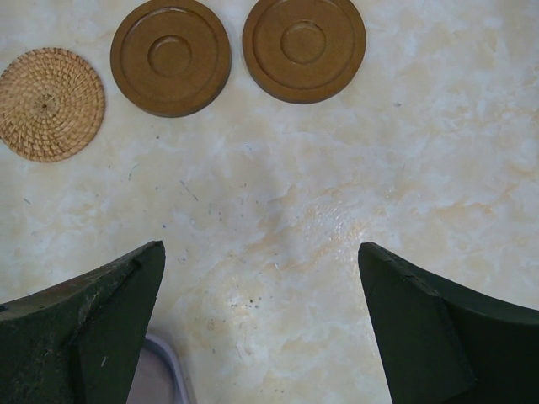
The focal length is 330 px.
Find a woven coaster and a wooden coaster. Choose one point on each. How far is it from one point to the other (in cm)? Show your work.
Woven coaster: pixel (51, 90), depth ~ 30.2 cm
Wooden coaster: pixel (304, 45), depth ~ 29.5 cm
Offset in the image plane ~ 23.6 cm
Depth offset = 30.2 - 29.5 = 0.7 cm
Total distance = sqrt(offset in the image plane**2 + depth offset**2) = sqrt(23.6**2 + 0.7**2) = 23.6 cm
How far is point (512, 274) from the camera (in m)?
0.281
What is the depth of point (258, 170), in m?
0.295
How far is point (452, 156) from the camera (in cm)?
28.9
